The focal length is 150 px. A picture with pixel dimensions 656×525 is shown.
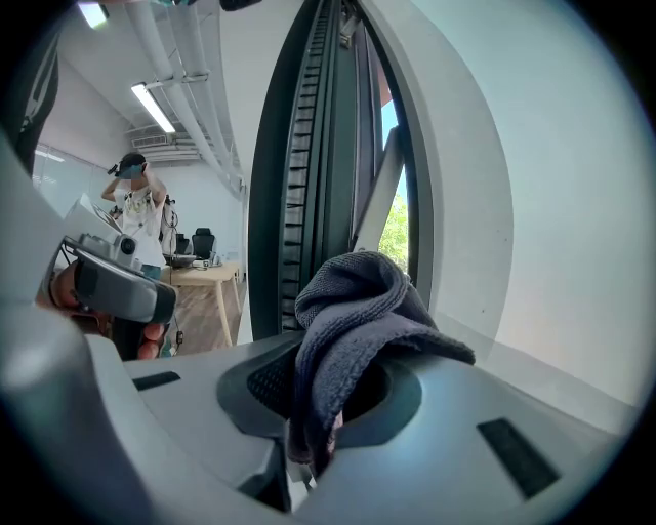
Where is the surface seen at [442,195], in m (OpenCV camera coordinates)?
(0.139, -0.076, 0.154)

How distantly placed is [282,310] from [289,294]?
1.6 cm

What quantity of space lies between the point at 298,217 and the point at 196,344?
5.894ft

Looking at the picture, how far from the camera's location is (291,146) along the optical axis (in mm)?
103

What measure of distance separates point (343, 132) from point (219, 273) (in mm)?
1371

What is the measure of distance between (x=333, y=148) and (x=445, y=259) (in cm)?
17.5

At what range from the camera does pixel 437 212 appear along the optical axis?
0.161m

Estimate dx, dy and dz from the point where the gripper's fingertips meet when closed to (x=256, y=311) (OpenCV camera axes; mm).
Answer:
(-63, 0, 35)

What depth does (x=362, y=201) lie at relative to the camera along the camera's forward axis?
0.167 meters

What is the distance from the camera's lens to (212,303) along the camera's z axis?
1.855 metres

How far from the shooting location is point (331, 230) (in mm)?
119

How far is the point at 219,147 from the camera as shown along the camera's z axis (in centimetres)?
116.8

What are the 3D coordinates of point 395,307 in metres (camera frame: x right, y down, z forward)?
(0.038, 0.027, 0.080)

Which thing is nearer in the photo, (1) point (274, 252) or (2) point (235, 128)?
(1) point (274, 252)

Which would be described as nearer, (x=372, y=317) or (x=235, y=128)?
(x=372, y=317)

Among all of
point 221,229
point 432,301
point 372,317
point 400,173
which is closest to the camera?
point 372,317

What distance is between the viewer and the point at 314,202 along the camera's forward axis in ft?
0.366

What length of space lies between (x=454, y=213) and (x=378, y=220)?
0.313 feet

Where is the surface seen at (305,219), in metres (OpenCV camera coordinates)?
(-0.016, -0.028, 0.112)

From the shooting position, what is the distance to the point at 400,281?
0.277ft

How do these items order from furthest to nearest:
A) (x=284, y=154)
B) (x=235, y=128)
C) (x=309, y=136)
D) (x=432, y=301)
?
(x=235, y=128)
(x=432, y=301)
(x=284, y=154)
(x=309, y=136)

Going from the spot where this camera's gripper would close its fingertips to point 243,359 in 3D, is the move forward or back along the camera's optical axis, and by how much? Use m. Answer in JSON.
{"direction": "back", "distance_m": 0.048}

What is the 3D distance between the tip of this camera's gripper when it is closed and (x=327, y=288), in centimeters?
3.3

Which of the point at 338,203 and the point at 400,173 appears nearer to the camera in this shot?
the point at 338,203

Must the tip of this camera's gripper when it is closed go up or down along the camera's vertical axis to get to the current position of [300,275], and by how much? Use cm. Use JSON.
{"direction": "up", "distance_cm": 4.0}

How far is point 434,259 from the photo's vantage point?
0.174 meters

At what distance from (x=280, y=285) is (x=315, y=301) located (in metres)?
0.034
